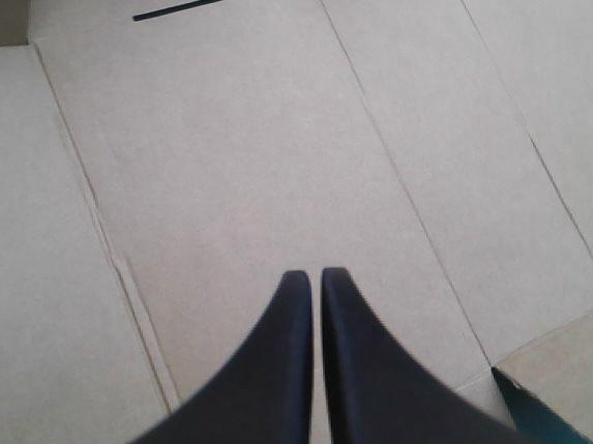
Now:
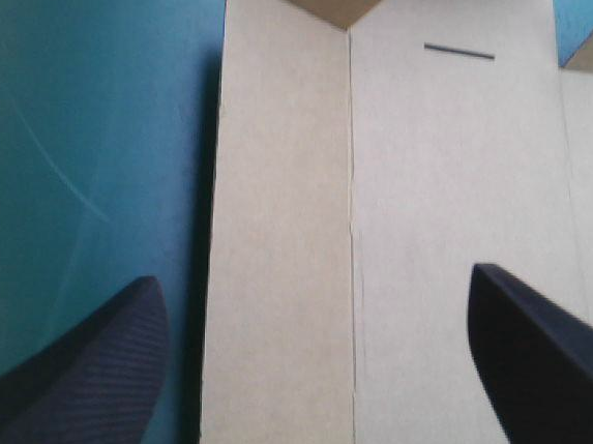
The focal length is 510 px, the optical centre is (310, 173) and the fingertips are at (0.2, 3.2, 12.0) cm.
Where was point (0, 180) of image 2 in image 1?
out of view
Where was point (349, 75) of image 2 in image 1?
[51, 90]
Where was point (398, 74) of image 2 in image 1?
[113, 64]
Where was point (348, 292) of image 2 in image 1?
[132, 331]
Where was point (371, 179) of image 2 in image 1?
[120, 196]
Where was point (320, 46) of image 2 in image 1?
out of view
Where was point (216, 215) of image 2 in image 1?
out of view
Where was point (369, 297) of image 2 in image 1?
[162, 325]
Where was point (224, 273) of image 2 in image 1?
out of view
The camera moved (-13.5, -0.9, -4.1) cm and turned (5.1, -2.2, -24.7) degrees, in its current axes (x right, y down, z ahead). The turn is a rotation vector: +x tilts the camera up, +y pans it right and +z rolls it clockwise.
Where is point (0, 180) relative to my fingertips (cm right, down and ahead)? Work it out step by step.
Match in image 1: out of view, so can't triangulate
Depth ≈ 25.6 cm
Right of the camera ≈ -15.3 cm
Down from the camera ≈ 0.4 cm
From the fingertips = (right, down, depth) - fingertips = (-15.3, 0.4, 25.6) - (0.2, 3.2, 12.0) = (-15.5, -2.8, 13.6) cm
Between the fingers? no
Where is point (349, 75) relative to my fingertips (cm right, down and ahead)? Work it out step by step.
Match in image 1: (51, 90)
Lens distortion: small
Corrected for the turn = (51, 90) rotated by (-5.1, 2.2, 24.7) degrees = (126, 43)
Disparity in x = 126 - 349 = -223 px
Pixels from centre = 126 - 310 = -184 px
Depth = (focal length × move right - pixels from centre × move ahead) / disparity = (510 × (-13.5) - (-184) × (-4.1)) / (-223) = (-6885 - 754.4) / (-223) = -7639.4 / (-223) = 34.3 cm
Right of the camera = (x - centre x) × depth / focal length = (349 - 310) × 34.3 / 510 = 2.6 cm
Down from the camera = (y - centre y) × depth / focal length = (75 - 173) × 34.3 / 510 = -6.6 cm
From the fingertips = (right, down, depth) - fingertips = (2.6, -6.6, 34.3) - (0.2, 3.2, 12.0) = (2.4, -9.8, 22.3) cm
Between the fingers? no
